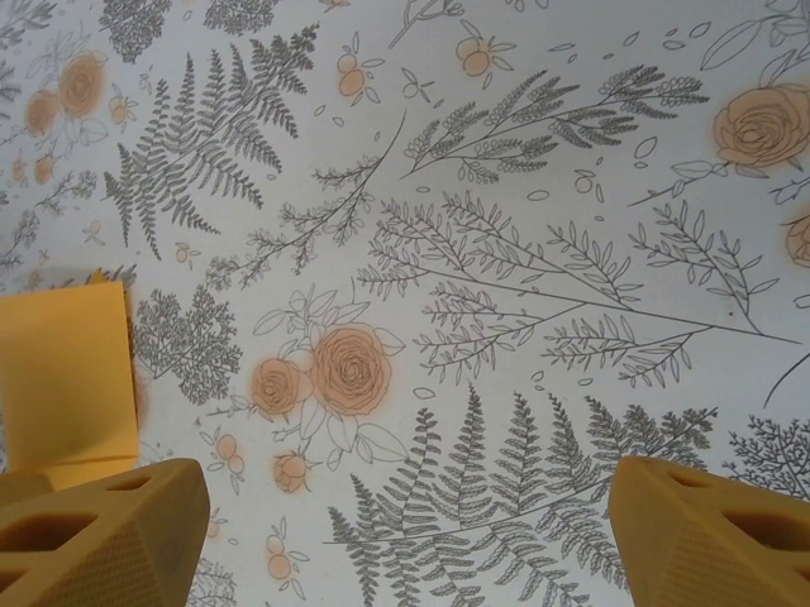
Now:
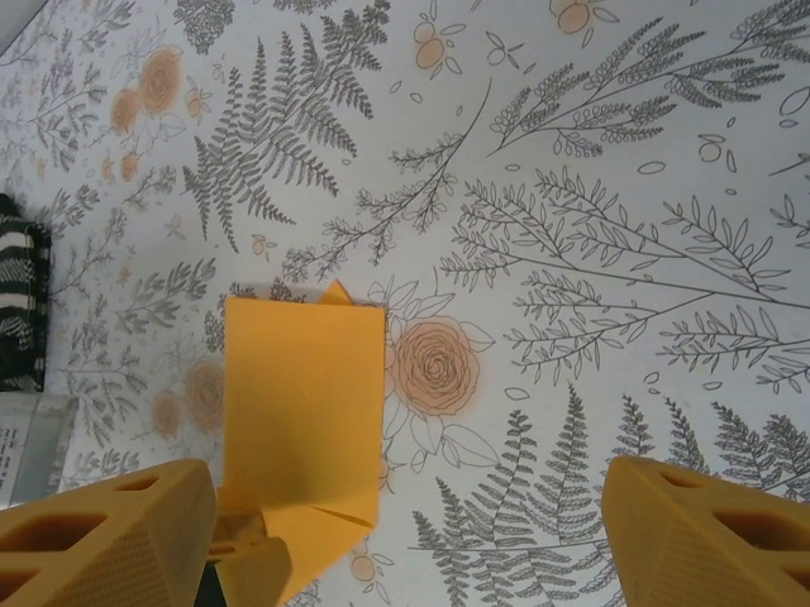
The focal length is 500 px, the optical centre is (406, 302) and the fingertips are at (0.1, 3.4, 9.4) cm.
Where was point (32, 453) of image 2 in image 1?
out of view
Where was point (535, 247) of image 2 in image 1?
[442, 261]
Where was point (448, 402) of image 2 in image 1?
[363, 403]
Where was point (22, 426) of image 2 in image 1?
out of view
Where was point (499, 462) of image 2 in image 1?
[408, 456]
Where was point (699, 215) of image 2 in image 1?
[575, 237]
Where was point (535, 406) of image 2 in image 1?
[440, 404]
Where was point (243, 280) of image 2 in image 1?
[165, 287]
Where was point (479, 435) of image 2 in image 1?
[390, 432]
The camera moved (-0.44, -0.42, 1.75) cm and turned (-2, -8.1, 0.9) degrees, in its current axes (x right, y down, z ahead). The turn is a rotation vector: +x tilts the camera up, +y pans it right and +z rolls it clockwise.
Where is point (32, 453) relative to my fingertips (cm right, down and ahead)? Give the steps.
Match in image 1: out of view, so can't triangulate
Estimated depth ≈ 17.4 cm
Right of the camera ≈ -13.2 cm
Down from the camera ≈ 5.3 cm
From the fingertips = (right, down, depth) − fingertips = (-13.2, 5.3, 17.4) − (0.1, 3.4, 9.4) = (-13.3, 1.9, 8.0) cm
If I closed now, would that point be between the fingertips? no
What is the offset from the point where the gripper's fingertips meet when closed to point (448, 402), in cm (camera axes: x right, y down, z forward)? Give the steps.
Match in image 1: (363, 403)
Lens distortion: small
Without the rotation = (363, 403) rotated by (2, 8.1, -0.9) degrees = (435, 385)
Disparity in y = 385 − 402 = -17 px
Pixels from centre = 385 − 302 = 83 px
Depth = (focal length × move down − pixels from centre × move ahead) ÷ disparity = (500 × (-0.42) − 83 × 1.75) ÷ (-17) = (-210 − 145.25) ÷ (-17) = -355.25 ÷ (-17) = 20.9 cm
Right of the camera = (x − centre x) × depth ÷ focal length = (448 − 406) × 20.9 ÷ 500 = 1.8 cm
Down from the camera = (y − centre y) × depth ÷ focal length = (402 − 302) × 20.9 ÷ 500 = 4.2 cm
From the fingertips = (right, down, depth) − fingertips = (1.8, 4.2, 20.9) − (0.1, 3.4, 9.4) = (1.7, 0.8, 11.5) cm
If I closed now, would that point be between the fingertips? no
